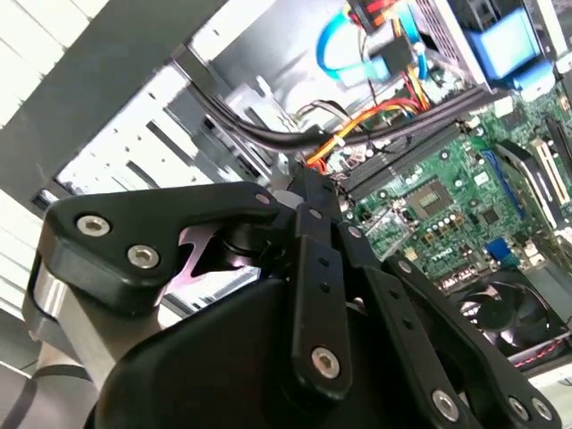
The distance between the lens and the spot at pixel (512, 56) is 0.187 meters.
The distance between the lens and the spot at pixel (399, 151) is 0.359 meters.
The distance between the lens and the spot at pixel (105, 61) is 0.171 meters.
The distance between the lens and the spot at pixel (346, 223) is 0.129 meters.
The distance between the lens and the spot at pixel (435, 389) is 0.068 meters.
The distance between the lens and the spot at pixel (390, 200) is 0.395 meters.
